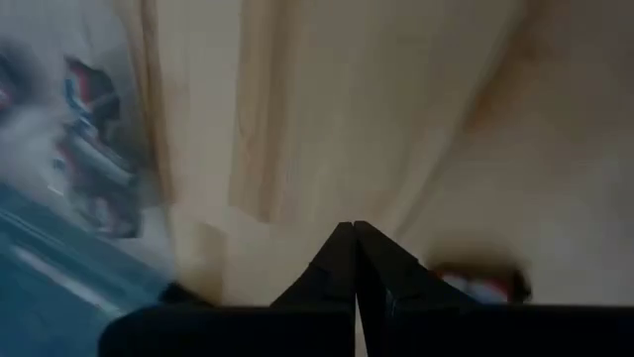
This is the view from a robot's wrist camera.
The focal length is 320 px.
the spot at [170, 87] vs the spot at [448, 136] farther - the spot at [170, 87]
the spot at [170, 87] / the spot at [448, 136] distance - 13.3 cm
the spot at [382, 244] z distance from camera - 8.5 cm
